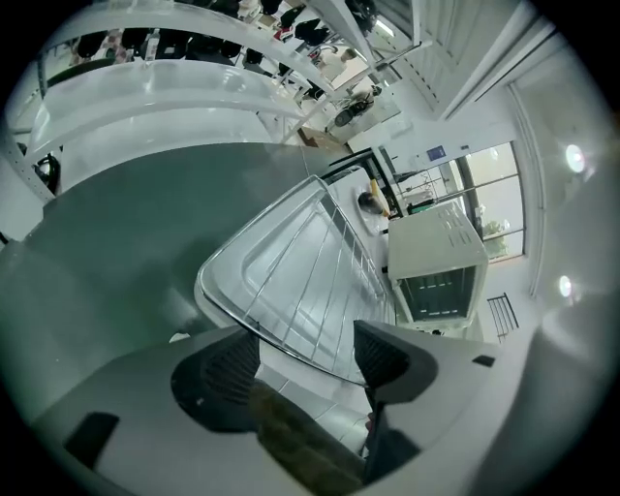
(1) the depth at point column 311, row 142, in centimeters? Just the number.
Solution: 225.2
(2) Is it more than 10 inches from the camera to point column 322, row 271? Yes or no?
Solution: No
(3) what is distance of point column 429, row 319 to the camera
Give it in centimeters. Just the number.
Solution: 46.2
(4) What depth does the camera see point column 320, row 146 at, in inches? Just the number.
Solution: 88.9
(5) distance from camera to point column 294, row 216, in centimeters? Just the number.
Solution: 18.3
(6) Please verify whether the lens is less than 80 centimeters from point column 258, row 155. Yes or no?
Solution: No
